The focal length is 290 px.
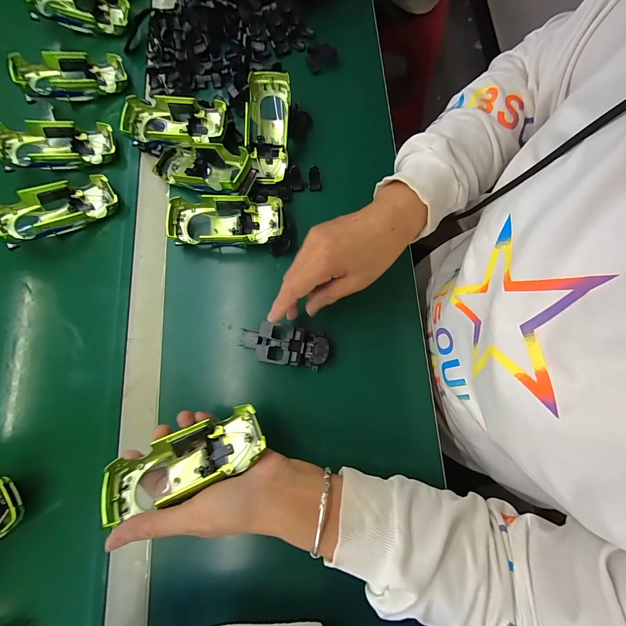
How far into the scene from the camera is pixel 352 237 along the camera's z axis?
25.2cm

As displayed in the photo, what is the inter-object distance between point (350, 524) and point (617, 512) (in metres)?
0.16

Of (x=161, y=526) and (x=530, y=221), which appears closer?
(x=530, y=221)

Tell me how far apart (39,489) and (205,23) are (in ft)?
2.08

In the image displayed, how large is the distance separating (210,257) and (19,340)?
245 millimetres

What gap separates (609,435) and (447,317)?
5.78 inches

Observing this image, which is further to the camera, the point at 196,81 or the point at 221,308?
the point at 196,81

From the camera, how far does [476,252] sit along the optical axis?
245 mm

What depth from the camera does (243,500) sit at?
22.5 cm

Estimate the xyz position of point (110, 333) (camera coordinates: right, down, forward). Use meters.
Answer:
(-0.246, 0.025, 0.352)

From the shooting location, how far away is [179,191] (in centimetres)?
37.7

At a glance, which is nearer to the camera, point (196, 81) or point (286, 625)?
point (286, 625)

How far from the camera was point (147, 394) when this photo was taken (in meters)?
0.32

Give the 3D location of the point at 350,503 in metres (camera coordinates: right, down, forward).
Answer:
(0.031, 0.155, 0.237)

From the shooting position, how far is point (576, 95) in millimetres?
193

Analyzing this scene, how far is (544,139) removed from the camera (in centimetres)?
21.5

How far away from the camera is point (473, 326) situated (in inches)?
9.69

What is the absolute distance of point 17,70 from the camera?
394 mm

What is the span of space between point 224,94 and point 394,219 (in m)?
0.34

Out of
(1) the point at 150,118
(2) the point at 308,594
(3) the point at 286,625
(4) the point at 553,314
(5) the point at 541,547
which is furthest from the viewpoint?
(1) the point at 150,118

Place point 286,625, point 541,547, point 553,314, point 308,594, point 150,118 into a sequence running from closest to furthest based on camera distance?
point 553,314 < point 541,547 < point 286,625 < point 308,594 < point 150,118

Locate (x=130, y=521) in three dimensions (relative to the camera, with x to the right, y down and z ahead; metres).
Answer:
(-0.138, 0.158, 0.220)

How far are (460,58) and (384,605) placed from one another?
1.89 meters
